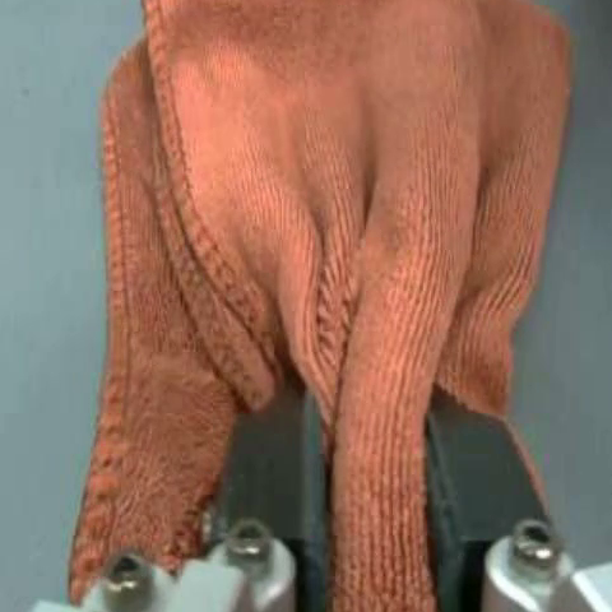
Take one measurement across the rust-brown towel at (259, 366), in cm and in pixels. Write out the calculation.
Real size ≈ 8.8 cm
Endpoints: (107, 345), (505, 400)
Size in pixels = √((505 − 107)² + (400 − 345)²) = 402 px
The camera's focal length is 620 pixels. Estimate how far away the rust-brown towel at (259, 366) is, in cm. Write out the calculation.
Depth = focal length × real size / size in pixels = 620 × 8.8 / 402 = 13.6 cm
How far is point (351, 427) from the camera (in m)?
0.113
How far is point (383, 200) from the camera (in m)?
0.137
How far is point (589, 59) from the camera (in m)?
0.205
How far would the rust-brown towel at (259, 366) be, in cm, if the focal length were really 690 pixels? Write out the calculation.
Depth = focal length × real size / size in pixels = 690 × 8.8 / 402 = 15.1 cm
